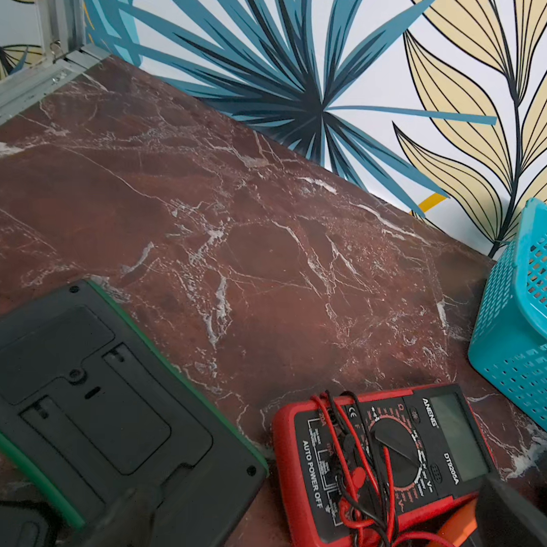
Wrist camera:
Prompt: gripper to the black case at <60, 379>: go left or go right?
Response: left

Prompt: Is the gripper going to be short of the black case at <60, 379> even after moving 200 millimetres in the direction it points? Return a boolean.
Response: False

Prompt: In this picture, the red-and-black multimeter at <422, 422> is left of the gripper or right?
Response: right

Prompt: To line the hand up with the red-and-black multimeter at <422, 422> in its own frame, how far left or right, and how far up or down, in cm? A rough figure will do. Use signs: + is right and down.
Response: (9, 11)

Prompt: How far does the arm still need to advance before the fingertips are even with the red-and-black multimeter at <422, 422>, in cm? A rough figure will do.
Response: 14

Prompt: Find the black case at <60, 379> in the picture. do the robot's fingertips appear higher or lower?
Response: Lower

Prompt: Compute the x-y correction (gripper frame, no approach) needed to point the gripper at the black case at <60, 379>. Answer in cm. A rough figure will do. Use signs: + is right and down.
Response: (-14, 3)

